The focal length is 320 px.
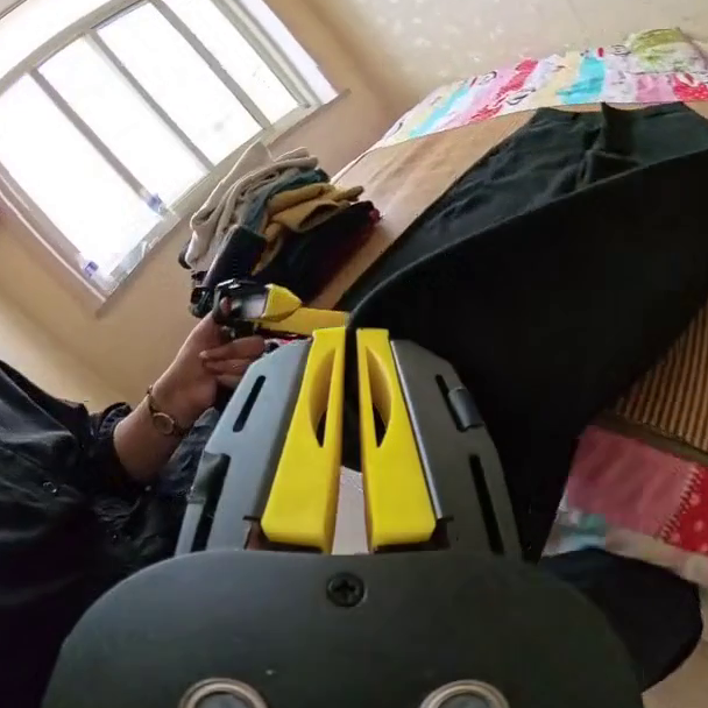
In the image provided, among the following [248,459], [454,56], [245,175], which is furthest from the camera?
[454,56]

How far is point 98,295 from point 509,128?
186.0 cm

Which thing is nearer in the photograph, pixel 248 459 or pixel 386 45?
pixel 248 459

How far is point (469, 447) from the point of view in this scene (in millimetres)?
76

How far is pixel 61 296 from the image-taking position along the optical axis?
1.210 m

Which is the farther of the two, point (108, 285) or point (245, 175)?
point (108, 285)

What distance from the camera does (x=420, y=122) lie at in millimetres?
1202

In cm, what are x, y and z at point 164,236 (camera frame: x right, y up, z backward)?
(-97.7, 59.6, -143.8)

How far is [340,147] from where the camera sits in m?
1.768

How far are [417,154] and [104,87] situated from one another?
1.837 m

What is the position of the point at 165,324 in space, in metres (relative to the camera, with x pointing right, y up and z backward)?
(-0.994, 0.149, -1.542)

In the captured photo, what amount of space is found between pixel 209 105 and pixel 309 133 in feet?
2.103

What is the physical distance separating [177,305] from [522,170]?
162.8 cm

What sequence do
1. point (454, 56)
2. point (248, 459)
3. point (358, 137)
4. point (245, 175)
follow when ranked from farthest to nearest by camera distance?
point (358, 137)
point (454, 56)
point (245, 175)
point (248, 459)

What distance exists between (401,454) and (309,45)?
240.1cm

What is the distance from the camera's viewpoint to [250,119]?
1610mm

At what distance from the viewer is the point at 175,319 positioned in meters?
1.558

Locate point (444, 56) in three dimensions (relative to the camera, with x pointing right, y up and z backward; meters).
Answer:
(0.513, 1.611, -1.280)

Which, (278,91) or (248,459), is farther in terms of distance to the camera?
(278,91)

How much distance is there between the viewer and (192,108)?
1416 mm

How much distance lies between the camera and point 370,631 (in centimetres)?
4.1

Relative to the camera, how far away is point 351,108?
1726 millimetres

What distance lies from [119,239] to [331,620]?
1933 millimetres
